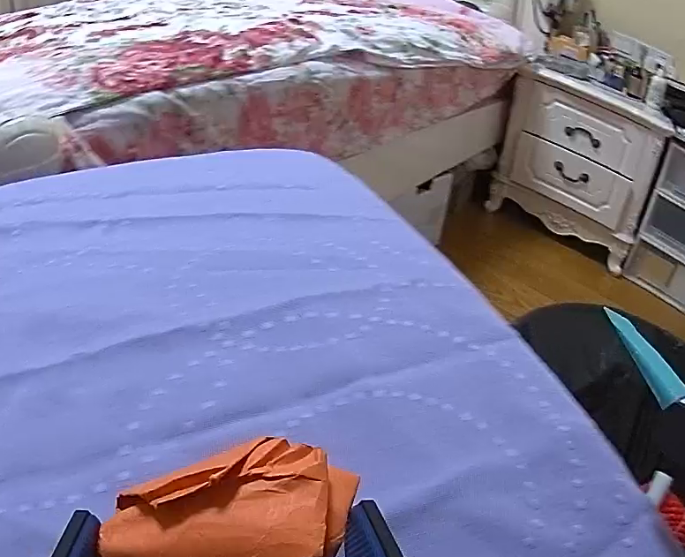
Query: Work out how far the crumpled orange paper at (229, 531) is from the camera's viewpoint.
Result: Roughly 99 millimeters.
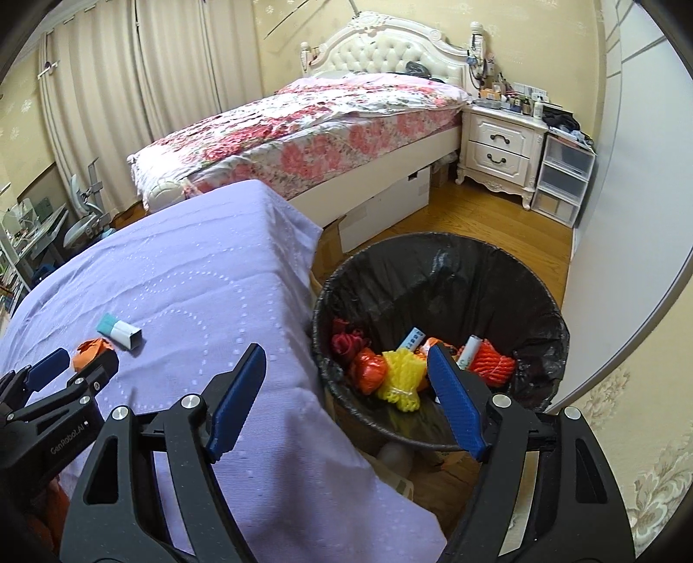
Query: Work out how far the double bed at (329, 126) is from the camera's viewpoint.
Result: Roughly 769 millimeters.
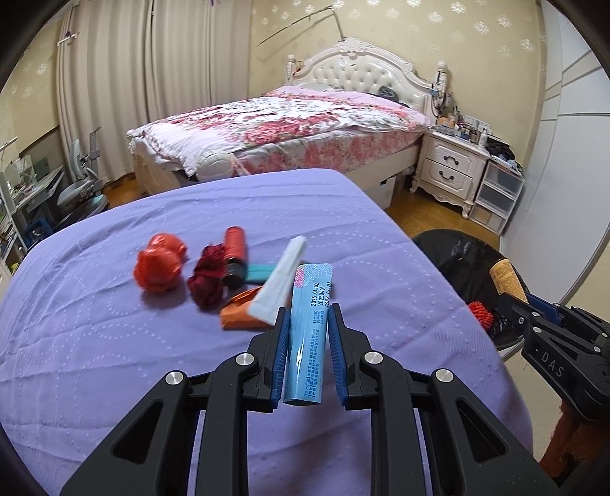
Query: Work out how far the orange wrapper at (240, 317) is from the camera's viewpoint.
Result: Roughly 173 millimeters.
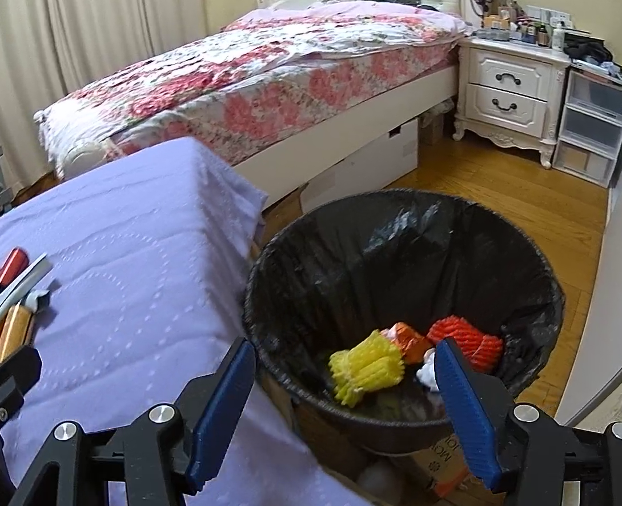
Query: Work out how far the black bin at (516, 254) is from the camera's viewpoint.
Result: Roughly 310 millimeters.
